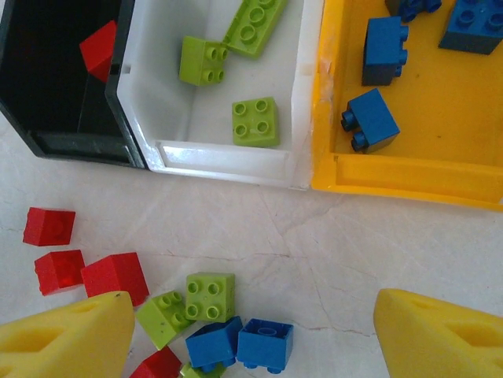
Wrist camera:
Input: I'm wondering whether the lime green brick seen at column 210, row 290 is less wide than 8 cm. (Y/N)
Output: Y
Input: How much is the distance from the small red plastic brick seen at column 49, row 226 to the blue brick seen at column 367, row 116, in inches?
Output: approximately 10.6 in
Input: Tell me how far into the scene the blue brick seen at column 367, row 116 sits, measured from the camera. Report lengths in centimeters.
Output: approximately 18.9 cm
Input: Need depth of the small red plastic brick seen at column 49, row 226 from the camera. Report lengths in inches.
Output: approximately 10.5 in
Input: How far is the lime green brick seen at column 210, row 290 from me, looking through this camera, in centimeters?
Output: approximately 22.1 cm
